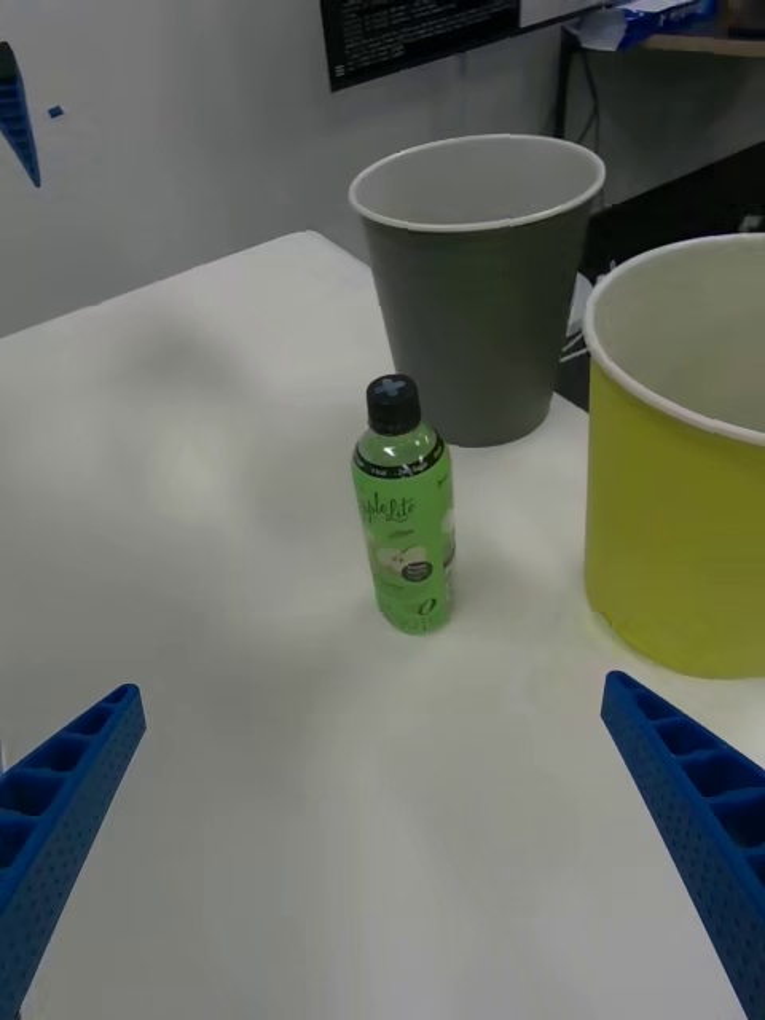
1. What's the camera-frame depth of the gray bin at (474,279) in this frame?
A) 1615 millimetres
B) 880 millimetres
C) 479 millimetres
C
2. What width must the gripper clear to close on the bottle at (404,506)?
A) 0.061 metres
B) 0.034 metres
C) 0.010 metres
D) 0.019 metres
A
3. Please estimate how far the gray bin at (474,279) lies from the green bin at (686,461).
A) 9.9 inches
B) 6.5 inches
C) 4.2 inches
A
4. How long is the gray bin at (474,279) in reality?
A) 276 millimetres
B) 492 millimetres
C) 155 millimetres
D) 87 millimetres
A
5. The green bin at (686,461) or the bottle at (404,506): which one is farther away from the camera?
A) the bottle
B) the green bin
A
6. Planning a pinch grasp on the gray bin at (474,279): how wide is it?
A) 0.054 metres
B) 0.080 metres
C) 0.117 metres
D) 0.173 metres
D
